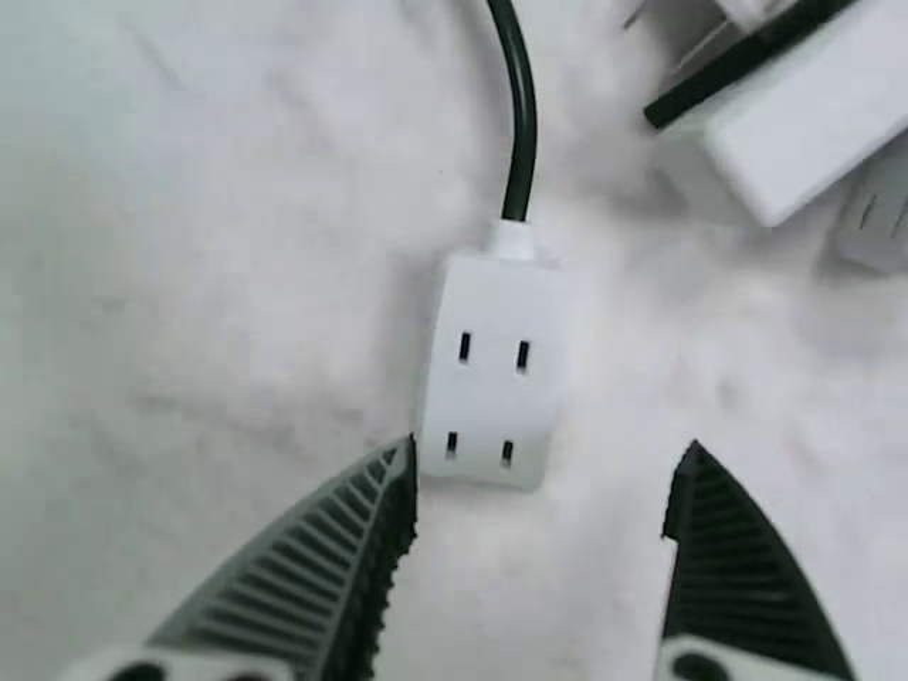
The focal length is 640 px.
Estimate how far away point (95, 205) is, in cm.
15.7
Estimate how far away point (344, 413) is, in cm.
16.3
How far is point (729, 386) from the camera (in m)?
0.147
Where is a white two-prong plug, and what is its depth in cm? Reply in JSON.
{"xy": [497, 358], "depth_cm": 14.0}
